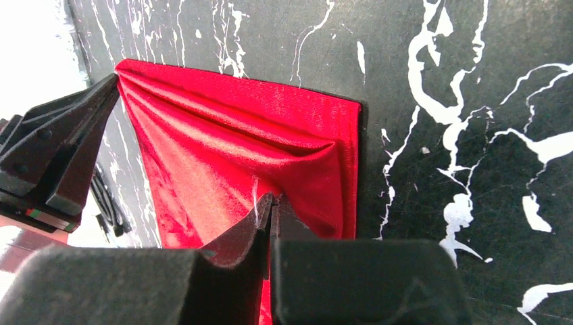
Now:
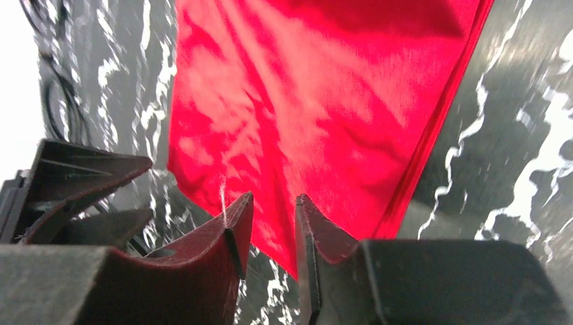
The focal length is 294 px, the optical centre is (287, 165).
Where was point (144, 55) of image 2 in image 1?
[130, 164]
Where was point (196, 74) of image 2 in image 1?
[163, 190]
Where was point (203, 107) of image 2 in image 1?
[176, 219]
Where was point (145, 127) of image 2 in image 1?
[148, 221]
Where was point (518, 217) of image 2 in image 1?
out of view
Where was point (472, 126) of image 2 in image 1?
hidden
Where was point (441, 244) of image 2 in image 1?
on the gripper
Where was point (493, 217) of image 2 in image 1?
out of view
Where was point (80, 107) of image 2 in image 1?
[109, 192]
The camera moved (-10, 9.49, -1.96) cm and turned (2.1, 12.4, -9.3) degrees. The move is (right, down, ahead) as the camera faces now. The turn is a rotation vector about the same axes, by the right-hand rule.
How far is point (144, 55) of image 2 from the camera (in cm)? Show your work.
Match in image 1: (130, 164)
Lens distortion: small
Corrected for the turn = (130, 164) rotated by (-2.1, -12.4, 9.3) degrees = (38, 140)
Shift in x = 38 − 144 = -106 px
Pixels from centre = 38 − 287 = -249 px
Depth = (focal length × move right − pixels from centre × move ahead) / shift = (294 × (-10) − (-249) × (-1.96)) / (-106) = (-2940 − 488.04) / (-106) = -3428.04 / (-106) = 32.3 cm
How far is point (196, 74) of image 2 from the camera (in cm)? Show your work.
Match in image 1: (163, 190)
Lens distortion: small
Corrected for the turn = (163, 190) rotated by (-2.1, -12.4, 9.3) degrees = (75, 176)
Shift in x = 75 − 196 = -121 px
Pixels from centre = 75 − 287 = -212 px
Depth = (focal length × move right − pixels from centre × move ahead) / shift = (294 × (-10) − (-212) × (-1.96)) / (-121) = (-2940 − 415.52) / (-121) = -3355.52 / (-121) = 27.7 cm
